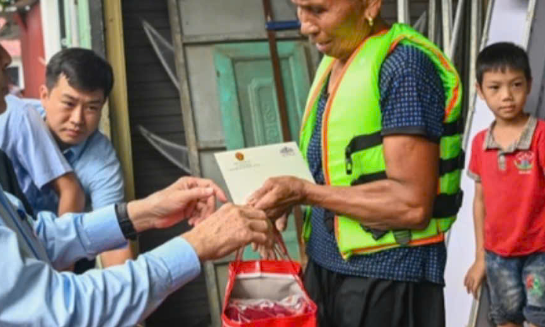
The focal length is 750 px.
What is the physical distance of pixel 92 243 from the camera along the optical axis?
1.89m

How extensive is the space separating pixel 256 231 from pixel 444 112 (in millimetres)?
629

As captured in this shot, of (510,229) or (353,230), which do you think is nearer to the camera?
(353,230)

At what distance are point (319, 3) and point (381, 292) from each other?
0.75m

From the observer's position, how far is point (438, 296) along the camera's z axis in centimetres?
203

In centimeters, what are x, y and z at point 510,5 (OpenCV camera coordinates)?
(118, -79, 383)

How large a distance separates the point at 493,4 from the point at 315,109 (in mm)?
2228

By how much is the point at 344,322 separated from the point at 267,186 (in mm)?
440

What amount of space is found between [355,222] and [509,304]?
158 centimetres

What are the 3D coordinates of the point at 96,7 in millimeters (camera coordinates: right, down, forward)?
(-899, -793, 3777)

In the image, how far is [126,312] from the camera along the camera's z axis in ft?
4.52

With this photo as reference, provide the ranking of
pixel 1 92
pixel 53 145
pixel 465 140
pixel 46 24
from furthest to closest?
1. pixel 46 24
2. pixel 465 140
3. pixel 53 145
4. pixel 1 92

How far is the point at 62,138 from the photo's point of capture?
3.10 meters

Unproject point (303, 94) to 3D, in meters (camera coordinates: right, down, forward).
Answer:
(0.17, -0.40, 4.31)

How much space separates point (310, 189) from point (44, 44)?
11.8m

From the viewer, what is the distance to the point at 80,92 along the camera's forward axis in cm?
300

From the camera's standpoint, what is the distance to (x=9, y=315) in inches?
49.7

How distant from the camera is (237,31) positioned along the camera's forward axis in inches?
169

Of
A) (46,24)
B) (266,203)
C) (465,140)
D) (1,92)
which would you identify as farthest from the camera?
(46,24)

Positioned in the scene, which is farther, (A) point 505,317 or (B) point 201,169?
(B) point 201,169

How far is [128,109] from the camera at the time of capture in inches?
171

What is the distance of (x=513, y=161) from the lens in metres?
3.21

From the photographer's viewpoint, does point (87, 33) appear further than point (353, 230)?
Yes
